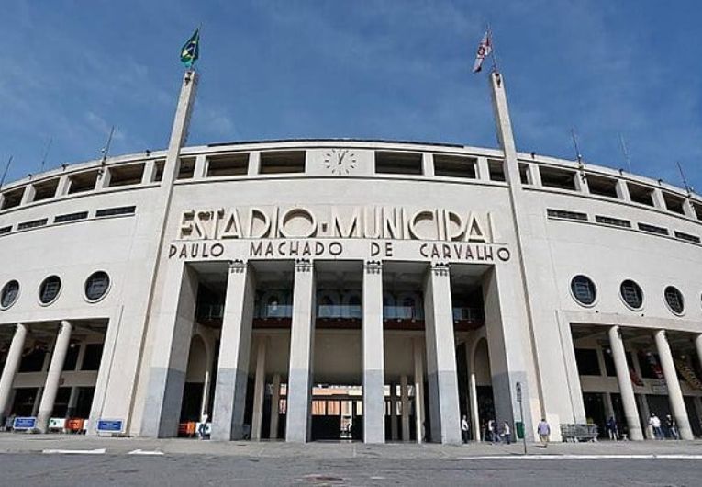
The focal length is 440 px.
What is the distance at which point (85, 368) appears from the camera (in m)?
37.2

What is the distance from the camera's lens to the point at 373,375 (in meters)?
26.7

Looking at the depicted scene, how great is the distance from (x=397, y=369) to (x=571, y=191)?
64.9 ft

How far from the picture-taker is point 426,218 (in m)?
31.7

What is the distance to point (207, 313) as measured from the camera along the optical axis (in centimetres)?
3272

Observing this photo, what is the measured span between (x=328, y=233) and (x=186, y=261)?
966 cm

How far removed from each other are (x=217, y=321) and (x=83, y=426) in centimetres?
1093

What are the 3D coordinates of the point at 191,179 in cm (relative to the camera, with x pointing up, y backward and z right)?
(486, -3391, -1217)

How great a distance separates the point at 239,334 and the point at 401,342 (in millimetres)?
13942

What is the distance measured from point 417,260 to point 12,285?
31266 mm

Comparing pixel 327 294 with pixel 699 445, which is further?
pixel 327 294

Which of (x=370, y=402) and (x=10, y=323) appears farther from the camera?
(x=10, y=323)

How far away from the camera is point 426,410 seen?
38.2 metres

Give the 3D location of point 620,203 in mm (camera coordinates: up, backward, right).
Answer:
(3205, -35719, 21662)

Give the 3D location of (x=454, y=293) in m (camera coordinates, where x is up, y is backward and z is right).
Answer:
(-3.98, -35.38, 8.25)

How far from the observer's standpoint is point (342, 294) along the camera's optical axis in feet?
114

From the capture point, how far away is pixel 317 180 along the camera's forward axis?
1294 inches

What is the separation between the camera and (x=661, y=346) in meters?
31.5

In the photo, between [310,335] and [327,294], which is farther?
[327,294]

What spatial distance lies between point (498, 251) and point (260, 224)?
656 inches

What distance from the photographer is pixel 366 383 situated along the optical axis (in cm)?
2658
